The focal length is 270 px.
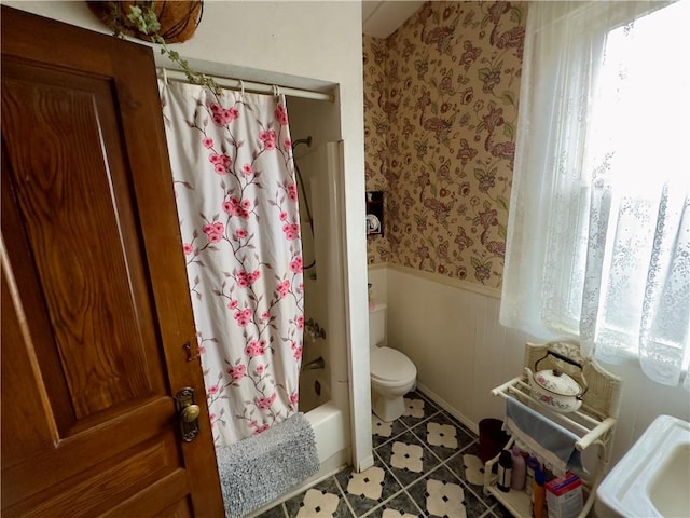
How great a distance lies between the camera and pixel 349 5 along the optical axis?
1161 mm

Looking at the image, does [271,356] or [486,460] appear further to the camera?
[486,460]

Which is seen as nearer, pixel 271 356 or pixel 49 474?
pixel 49 474

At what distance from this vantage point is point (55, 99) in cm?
61

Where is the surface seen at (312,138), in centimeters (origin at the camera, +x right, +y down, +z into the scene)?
(-18, -65, 148)

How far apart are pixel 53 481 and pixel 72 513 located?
109mm

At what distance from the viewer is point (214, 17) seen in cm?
92

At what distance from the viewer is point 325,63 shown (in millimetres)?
1146

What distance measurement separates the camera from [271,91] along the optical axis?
3.73ft

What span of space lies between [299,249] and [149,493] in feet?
3.08

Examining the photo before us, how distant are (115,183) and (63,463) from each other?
0.68 m

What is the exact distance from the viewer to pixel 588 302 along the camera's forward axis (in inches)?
44.0

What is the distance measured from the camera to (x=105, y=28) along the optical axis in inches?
30.6

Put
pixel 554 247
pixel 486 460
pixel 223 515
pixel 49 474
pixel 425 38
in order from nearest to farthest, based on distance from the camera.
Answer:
pixel 49 474 < pixel 223 515 < pixel 554 247 < pixel 486 460 < pixel 425 38

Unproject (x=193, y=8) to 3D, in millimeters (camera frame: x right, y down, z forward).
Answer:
(-420, -696, 756)

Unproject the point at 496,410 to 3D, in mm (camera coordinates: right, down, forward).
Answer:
(934, 934, 1680)

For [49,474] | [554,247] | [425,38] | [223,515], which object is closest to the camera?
[49,474]

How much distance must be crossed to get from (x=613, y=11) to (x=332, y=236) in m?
1.35

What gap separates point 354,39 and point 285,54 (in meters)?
0.35

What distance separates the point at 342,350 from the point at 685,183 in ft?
4.81

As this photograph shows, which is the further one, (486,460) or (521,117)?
(486,460)

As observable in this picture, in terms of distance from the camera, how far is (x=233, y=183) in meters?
1.10

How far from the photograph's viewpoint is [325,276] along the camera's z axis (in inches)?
59.3
